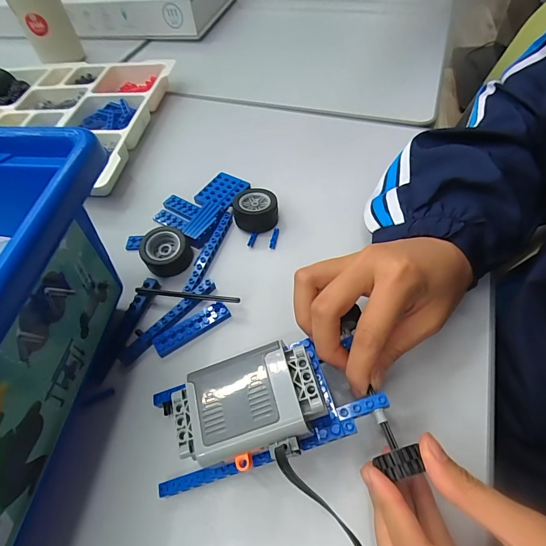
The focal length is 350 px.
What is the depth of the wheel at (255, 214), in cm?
34.7
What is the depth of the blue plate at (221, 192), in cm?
37.3
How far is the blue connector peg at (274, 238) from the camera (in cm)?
33.9
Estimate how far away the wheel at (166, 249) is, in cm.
31.9
